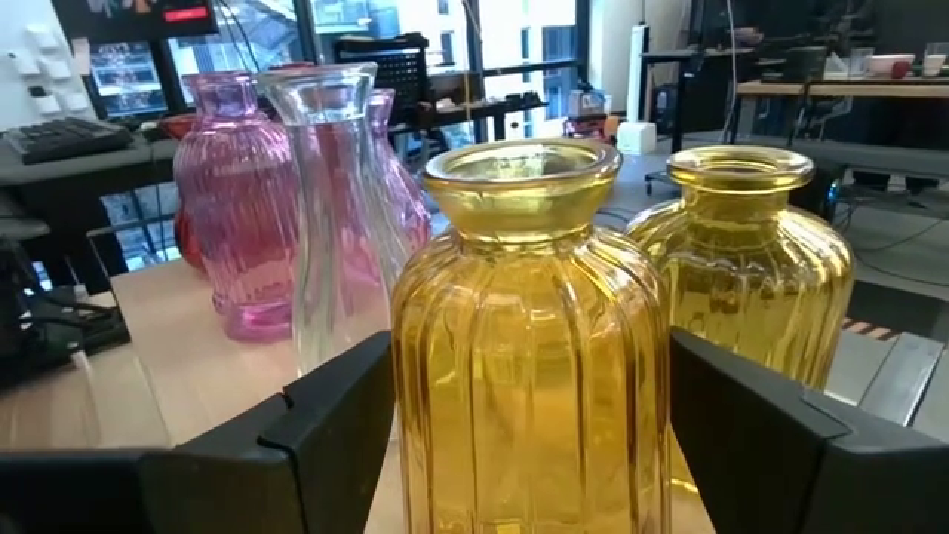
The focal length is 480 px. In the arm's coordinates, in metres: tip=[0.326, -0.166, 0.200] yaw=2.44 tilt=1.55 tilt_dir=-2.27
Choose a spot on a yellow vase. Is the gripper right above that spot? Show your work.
Yellow vase: at (528, 356)
Where the gripper would land: (530, 349)
Gap right in the picture: about -0.002 m
Gap up in the picture: about -0.027 m
Picture right, in the arm's axes = (cos(yaw), sin(yaw)) = (cos(2.44), sin(2.44)) = (-0.764, 0.645)
Picture up, in the arm's axes = (-sin(yaw), cos(yaw)) = (-0.645, -0.764)
Move = gap right * picture right + gap up * picture up = -0.002 * (-0.764, 0.645) + (-0.027) * (-0.645, -0.764) = (0.019, 0.019) m
Goal = tip + move = (0.326, -0.166) + (0.019, 0.019) = (0.345, -0.147) m
Distance to move = sqrt(0.019^2 + 0.019^2) = 0.027 m
Lined up (within 0.02 m)? 0.027 >= 0.02, so no
